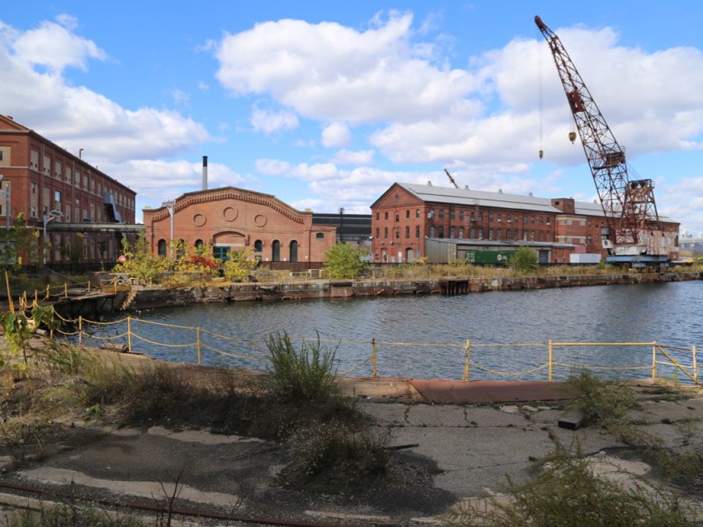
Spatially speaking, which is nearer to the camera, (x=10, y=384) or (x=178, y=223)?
(x=10, y=384)

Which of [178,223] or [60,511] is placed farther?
[178,223]

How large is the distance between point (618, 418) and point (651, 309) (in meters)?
30.4

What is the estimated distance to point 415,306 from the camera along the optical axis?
1317 inches

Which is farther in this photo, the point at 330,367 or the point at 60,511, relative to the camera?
the point at 330,367

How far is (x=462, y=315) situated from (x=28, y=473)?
2544cm

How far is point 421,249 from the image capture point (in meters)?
65.5

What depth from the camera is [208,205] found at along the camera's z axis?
50.1 metres

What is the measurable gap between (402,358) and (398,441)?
10403 millimetres

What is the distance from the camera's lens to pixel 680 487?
487 centimetres

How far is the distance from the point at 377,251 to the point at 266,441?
6830 centimetres

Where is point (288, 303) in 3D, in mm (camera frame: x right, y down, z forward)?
(-4240, 2678, 33928)

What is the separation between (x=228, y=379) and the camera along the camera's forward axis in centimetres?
731

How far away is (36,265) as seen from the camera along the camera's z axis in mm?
29425

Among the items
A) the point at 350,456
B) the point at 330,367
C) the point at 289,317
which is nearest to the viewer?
the point at 350,456

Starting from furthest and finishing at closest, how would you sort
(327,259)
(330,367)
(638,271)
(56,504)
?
(638,271), (327,259), (330,367), (56,504)

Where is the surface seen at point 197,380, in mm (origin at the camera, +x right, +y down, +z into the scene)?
(-2427, 1845, 7971)

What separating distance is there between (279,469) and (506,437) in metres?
2.90

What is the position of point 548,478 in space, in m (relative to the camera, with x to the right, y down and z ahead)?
(1.32, 1.44, 3.35)

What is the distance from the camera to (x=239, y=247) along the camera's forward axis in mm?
49775

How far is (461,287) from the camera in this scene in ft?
145

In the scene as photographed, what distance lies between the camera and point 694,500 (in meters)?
4.60

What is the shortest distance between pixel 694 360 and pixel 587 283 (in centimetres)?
5099
